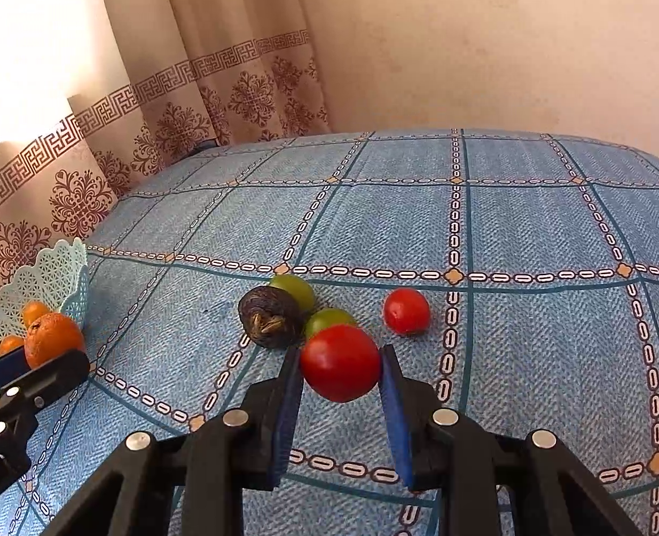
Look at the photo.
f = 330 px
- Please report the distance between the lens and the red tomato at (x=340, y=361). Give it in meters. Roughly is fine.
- The depth is 0.11m.
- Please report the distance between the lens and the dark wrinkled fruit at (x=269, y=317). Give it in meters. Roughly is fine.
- It's about 0.18m away.
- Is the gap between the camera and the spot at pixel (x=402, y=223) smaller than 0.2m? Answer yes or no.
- no
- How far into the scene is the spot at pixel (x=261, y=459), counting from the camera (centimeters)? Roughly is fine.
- It's roughly 7cm from the lens.
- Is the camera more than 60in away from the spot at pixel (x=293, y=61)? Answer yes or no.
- no
